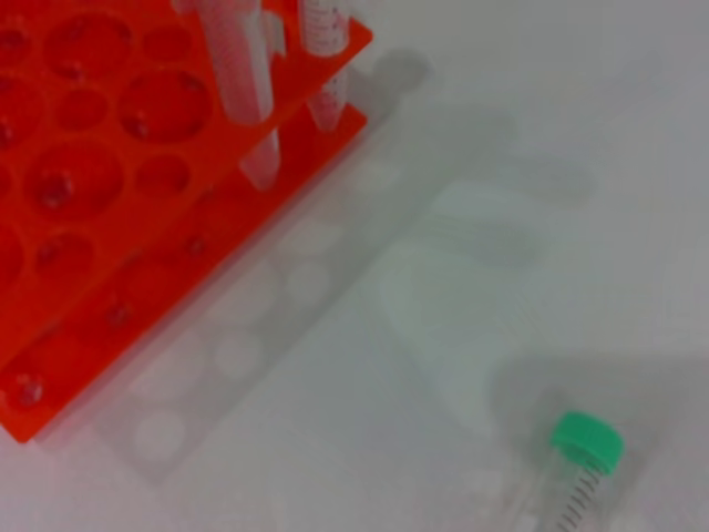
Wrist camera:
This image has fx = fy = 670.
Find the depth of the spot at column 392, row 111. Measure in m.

Its depth is about 0.301 meters.

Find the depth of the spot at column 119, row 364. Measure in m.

Its depth is about 0.248 meters.

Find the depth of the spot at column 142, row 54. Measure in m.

Its depth is about 0.244 meters.

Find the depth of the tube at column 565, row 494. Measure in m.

Its depth is about 0.236 meters.

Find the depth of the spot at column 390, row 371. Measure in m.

Its depth is about 0.252 meters.

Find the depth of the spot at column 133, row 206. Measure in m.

Its depth is about 0.217 meters.

